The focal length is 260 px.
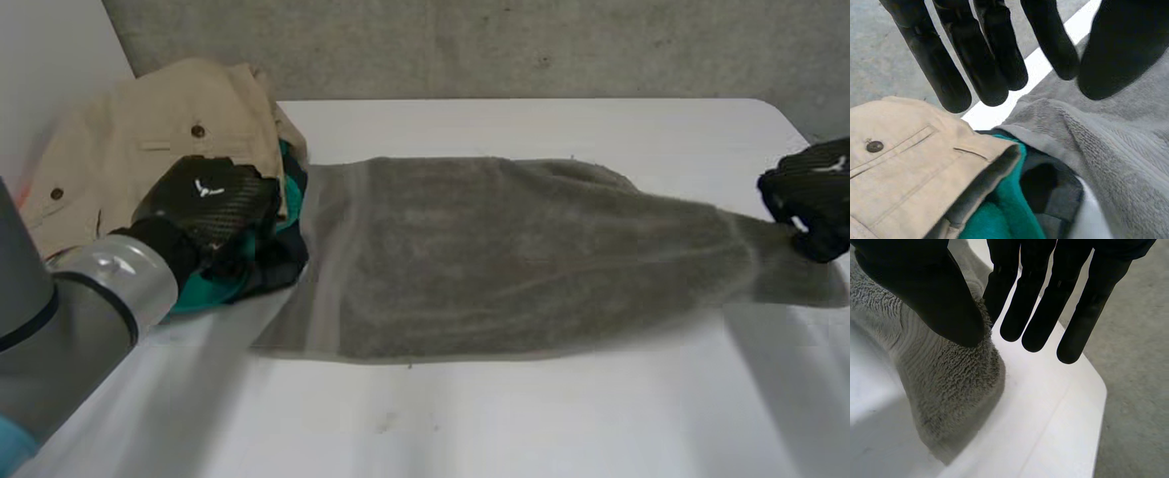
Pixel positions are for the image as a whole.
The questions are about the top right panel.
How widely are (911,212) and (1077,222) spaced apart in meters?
0.15

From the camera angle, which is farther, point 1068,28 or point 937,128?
point 1068,28

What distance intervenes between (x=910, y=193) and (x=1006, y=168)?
10.0 cm

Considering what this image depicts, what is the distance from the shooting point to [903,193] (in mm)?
235

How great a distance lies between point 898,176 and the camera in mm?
252

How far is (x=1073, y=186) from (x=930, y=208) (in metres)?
0.14

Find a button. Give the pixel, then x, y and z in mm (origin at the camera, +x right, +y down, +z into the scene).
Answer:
[875, 145], at (-143, 28, 289)

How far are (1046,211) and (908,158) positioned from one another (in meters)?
0.15

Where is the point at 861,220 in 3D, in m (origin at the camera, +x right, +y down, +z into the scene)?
(-0.117, 0.080, 0.217)

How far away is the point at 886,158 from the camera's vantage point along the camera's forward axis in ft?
0.90

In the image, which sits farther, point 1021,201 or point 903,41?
point 903,41

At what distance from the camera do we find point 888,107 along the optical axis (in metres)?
0.33

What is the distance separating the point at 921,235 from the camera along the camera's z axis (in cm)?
20.7

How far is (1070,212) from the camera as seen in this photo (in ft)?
0.82

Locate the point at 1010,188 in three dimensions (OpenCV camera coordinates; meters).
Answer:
(0.001, 0.069, 0.263)

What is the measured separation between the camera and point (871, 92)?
0.61 m

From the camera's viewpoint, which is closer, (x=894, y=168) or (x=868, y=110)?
(x=894, y=168)

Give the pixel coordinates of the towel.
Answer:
[1159,160]

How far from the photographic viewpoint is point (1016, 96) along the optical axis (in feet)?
1.91
